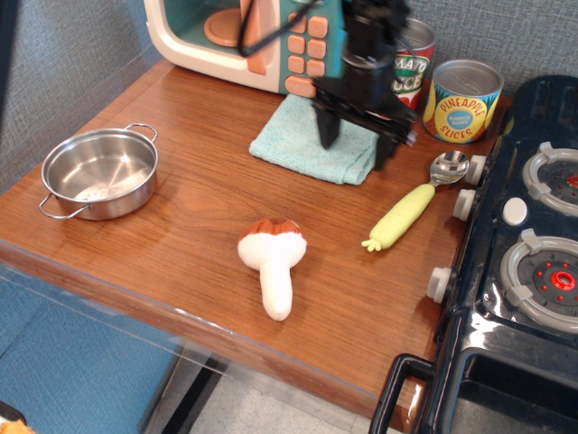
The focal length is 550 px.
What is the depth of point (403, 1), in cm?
40.7
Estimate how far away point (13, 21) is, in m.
0.147
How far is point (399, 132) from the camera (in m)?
0.474
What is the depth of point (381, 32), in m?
0.415
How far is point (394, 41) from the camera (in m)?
0.425
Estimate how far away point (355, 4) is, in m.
0.438
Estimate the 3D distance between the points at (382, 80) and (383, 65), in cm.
2.8
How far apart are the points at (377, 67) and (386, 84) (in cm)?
4.3
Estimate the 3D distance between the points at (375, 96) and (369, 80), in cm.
2.3
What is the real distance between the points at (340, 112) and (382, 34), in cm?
9.5
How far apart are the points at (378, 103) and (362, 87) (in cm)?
2.5
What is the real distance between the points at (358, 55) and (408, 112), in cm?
6.6
